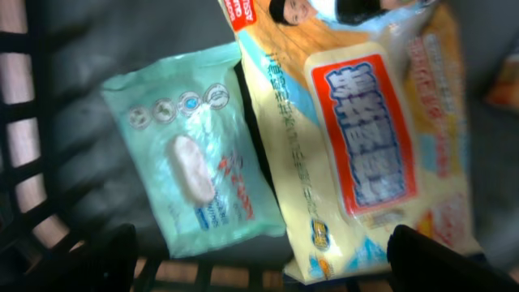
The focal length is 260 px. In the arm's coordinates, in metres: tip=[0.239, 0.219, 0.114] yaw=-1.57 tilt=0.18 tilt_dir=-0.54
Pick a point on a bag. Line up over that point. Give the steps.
Bag: pixel (173, 100)
Spot straight below the gripper: (250, 172)
Error right in the picture ≈ -0.041 m
Error up in the picture ≈ 0.041 m
Picture right, in the arm's axes = (cos(yaw), sin(yaw)) = (cos(-1.57), sin(-1.57)) = (0.001, -1.000)
Picture up, in the arm's axes = (-sin(yaw), cos(yaw)) = (1.000, 0.001)
Move = error right × picture right + error up × picture up = -0.041 × (0.001, -1.000) + 0.041 × (1.000, 0.001) = (0.041, 0.041) m
Goal = tip + move = (0.239, 0.219) + (0.041, 0.041) = (0.280, 0.260) m
Length of the move = √(0.041² + 0.041²) = 0.058 m
Already lined up (within 0.02 m)? 0.058 ≥ 0.02, so no
